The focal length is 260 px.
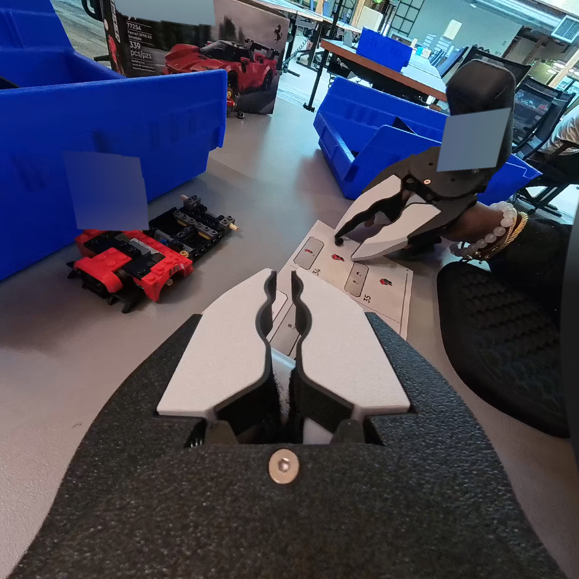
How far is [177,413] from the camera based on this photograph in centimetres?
6.3

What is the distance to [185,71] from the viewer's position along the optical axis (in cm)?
39.9

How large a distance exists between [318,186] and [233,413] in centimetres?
36.8

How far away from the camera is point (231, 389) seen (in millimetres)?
68

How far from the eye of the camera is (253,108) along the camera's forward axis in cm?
49.9

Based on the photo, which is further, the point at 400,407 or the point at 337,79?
the point at 337,79

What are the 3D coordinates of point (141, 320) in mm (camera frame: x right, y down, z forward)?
(-100, 21, 170)

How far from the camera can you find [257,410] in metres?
0.072

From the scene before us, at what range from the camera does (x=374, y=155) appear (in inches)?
12.79

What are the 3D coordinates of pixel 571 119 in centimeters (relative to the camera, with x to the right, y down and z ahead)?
(248.4, -149.9, 230.6)

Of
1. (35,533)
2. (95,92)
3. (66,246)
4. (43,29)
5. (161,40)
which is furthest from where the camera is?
(161,40)

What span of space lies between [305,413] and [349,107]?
530 mm

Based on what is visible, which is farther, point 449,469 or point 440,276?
point 440,276

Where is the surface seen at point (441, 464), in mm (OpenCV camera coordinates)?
(31, 36, 54)

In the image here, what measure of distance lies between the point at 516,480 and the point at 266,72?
0.631 m

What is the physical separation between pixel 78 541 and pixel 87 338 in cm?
14.3

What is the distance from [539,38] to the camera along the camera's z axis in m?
4.593

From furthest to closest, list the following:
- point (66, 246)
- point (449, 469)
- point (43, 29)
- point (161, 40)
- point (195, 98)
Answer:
point (161, 40) → point (43, 29) → point (195, 98) → point (66, 246) → point (449, 469)

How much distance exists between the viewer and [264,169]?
1.201ft

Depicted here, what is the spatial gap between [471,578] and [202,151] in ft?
1.063

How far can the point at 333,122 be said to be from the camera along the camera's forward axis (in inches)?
18.34

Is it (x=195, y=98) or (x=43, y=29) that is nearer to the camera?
(x=195, y=98)

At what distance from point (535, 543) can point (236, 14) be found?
588mm
